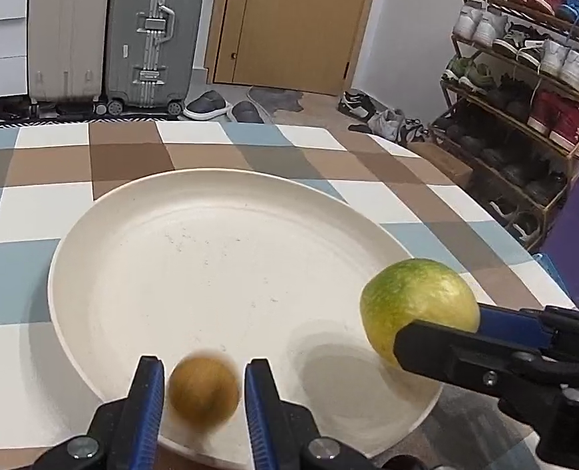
Which is nearer to us in this shot, the surface at 420,76 or the surface at 277,411?
The surface at 277,411 sits closer.
Find the distance between the surface at 427,145 and the camera. A rough figure will do.
Approximately 1.56 m.
What's the distance from my viewpoint to the surface at 64,27? A rough figure will do.
Around 1.18 m.
Let me know the depth of the surface at 136,469. A rough figure will do.
Close to 0.07 m.
Say which is nearer to the lens: the surface at 439,194 or the surface at 62,300.
That's the surface at 62,300.
